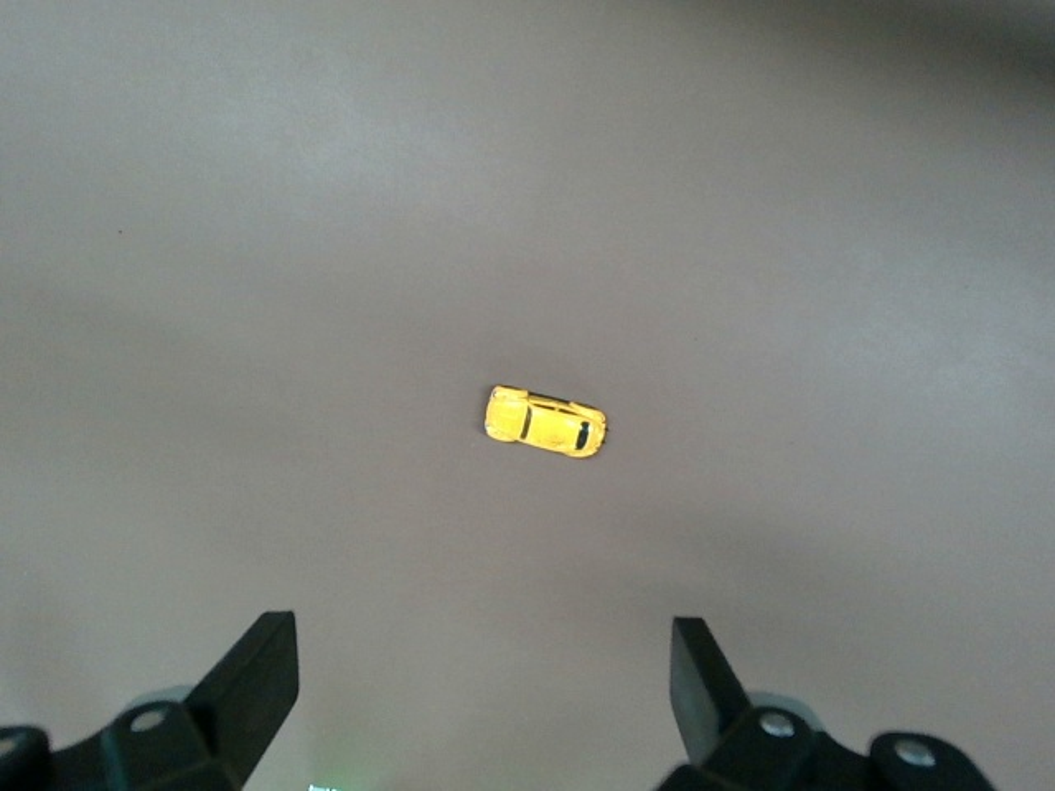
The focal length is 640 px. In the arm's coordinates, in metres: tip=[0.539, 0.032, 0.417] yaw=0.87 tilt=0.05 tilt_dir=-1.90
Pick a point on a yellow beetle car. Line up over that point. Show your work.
Yellow beetle car: pixel (551, 424)
Going straight down, the gripper lands at: (534, 406)
Gap right in the image ≈ 0.014 m
Gap up in the image ≈ -0.015 m
Image right, in the arm's axes = (cos(yaw), sin(yaw)) = (cos(0.87), sin(0.87)) = (0.645, 0.764)
Image up, in the arm's axes = (-sin(yaw), cos(yaw)) = (-0.764, 0.645)
Move = gap right · image right + gap up · image up = 0.014 · (0.645, 0.764) + (-0.015) · (-0.764, 0.645) = (0.020, 0.001) m
New position = tip + move = (0.539, 0.032) + (0.020, 0.001) = (0.559, 0.033) m
Distance to move = √(0.020² + 0.001²) = 0.02002 m
Lined up already (within 0.02 m)? 0.02002 ≥ 0.02, so no
